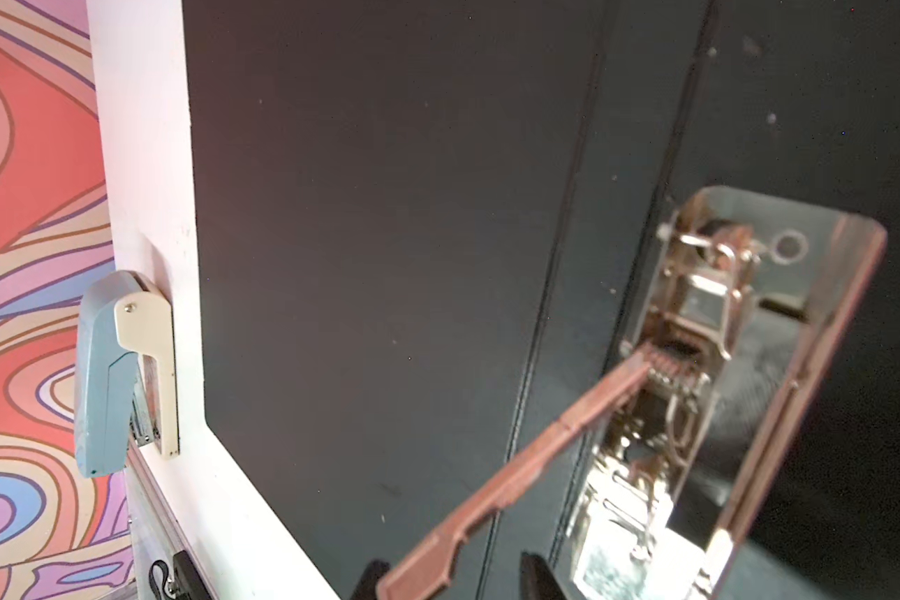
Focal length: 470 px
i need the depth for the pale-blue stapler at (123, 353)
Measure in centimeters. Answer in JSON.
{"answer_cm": 33.6}
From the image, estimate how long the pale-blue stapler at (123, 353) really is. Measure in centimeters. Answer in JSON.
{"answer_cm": 13.4}
